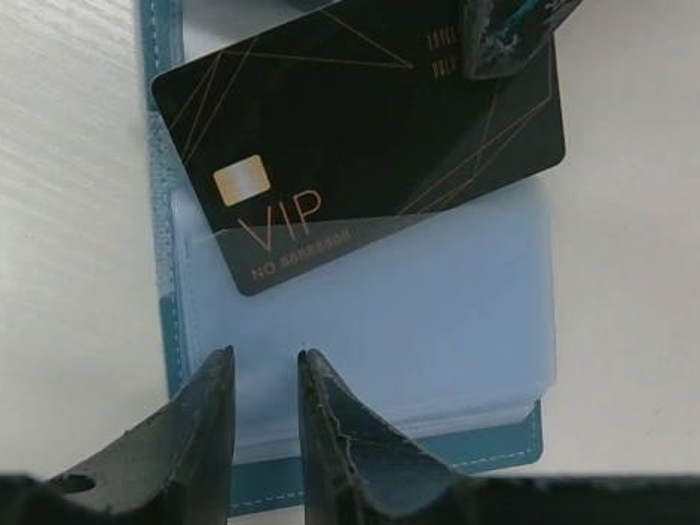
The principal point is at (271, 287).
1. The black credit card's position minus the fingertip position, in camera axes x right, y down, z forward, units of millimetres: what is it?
16, -49, -11
